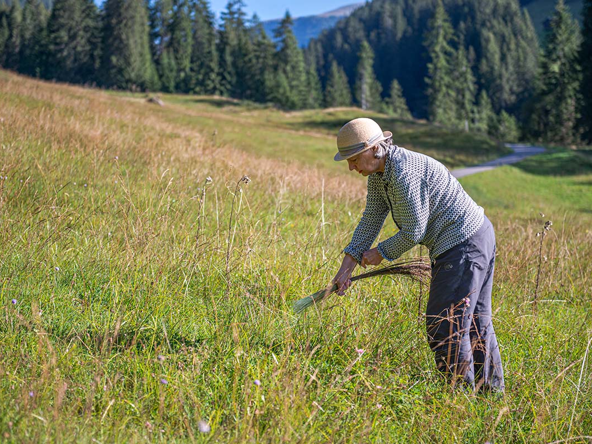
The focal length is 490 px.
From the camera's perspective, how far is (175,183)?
18.5ft

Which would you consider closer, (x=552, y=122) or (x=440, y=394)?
(x=440, y=394)

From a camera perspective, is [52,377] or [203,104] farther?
[203,104]

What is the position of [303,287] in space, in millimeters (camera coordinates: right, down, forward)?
(55, 497, 3739)

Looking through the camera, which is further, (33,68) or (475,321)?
(33,68)

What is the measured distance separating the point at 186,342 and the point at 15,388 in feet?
2.99

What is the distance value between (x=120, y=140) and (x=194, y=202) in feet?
11.1

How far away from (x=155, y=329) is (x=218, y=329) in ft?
1.23

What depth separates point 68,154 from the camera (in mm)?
6347

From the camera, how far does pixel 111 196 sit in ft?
16.4

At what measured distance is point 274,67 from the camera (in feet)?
235

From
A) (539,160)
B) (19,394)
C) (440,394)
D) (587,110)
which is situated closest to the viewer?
(19,394)

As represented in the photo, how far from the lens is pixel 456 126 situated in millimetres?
71758

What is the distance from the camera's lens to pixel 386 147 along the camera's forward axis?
9.45 feet

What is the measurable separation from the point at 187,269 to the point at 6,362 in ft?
4.53

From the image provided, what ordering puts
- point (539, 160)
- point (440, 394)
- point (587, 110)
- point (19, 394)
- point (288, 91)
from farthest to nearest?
point (288, 91) → point (587, 110) → point (539, 160) → point (440, 394) → point (19, 394)

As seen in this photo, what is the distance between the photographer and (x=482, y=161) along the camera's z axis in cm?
2732

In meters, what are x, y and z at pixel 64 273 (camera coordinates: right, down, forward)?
(-1.58, 0.35, 3.32)

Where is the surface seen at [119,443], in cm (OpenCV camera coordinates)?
(-71, 89, 196)

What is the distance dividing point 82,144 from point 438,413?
6.25m

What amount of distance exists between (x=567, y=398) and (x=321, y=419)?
64.3 inches

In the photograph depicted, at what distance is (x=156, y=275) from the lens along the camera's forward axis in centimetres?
331

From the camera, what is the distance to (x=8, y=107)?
28.6 ft
